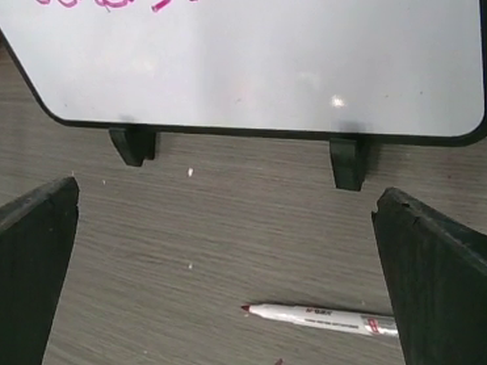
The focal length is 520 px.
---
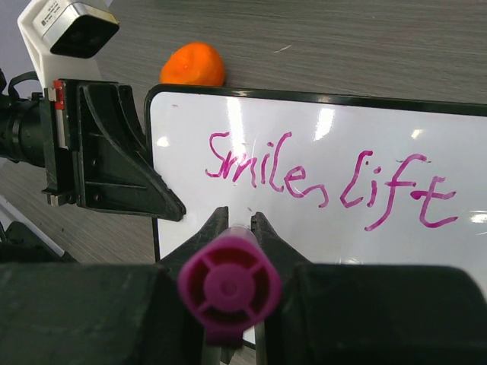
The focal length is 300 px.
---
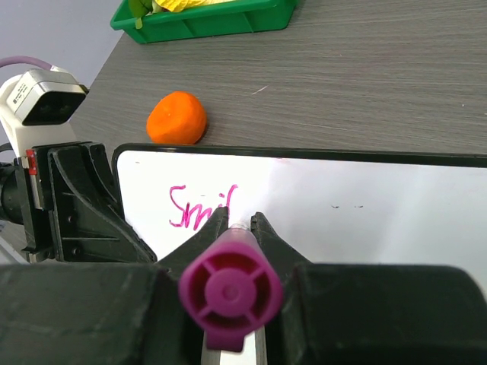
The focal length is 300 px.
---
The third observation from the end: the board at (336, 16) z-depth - 21 cm
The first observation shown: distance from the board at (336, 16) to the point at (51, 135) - 28 cm
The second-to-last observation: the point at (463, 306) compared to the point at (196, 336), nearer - the point at (463, 306)
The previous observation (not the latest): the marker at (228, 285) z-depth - 5 cm
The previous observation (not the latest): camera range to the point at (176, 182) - 23 cm
